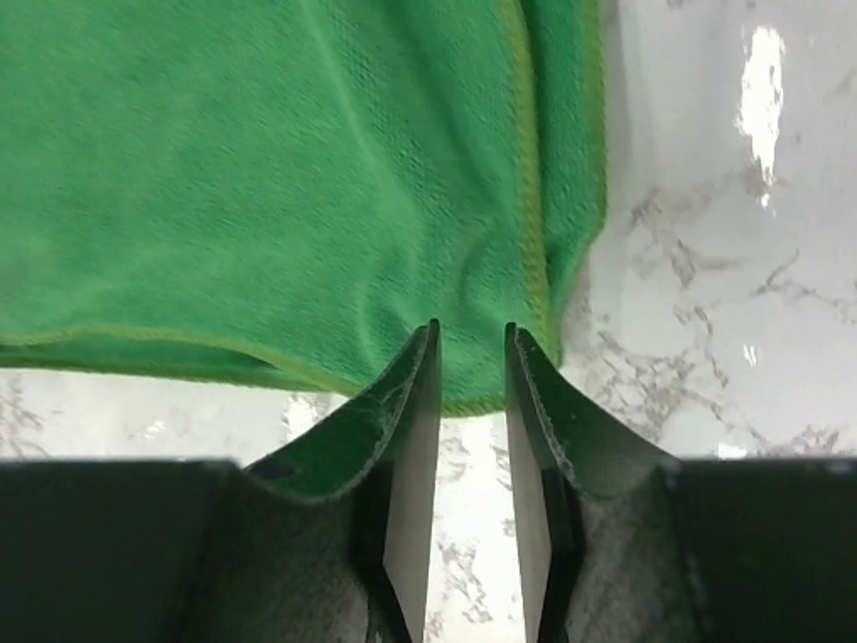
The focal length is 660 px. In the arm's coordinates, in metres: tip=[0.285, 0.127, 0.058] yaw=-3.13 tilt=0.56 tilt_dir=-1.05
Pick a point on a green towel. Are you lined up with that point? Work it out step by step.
Green towel: at (274, 88)
Going straight down, the gripper lands at: (505, 286)
Gap right in the image ≈ -0.066 m
Gap up in the image ≈ 0.050 m
Image right, in the arm's axes = (cos(yaw), sin(yaw)) = (cos(-3.13), sin(-3.13)) = (-1.000, -0.012)
Image up, in the arm's axes = (-sin(yaw), cos(yaw)) = (0.012, -1.000)
Move = gap right × image right + gap up × image up = -0.066 × (-1.000, -0.012) + 0.050 × (0.012, -1.000) = (0.067, -0.049) m
New position = tip + move = (0.285, 0.127) + (0.067, -0.049) = (0.352, 0.078) m
Length of the move = √(0.067² + (-0.049)²) = 0.083 m
Lined up (within 0.02 m)? 0.083 ≥ 0.02, so no
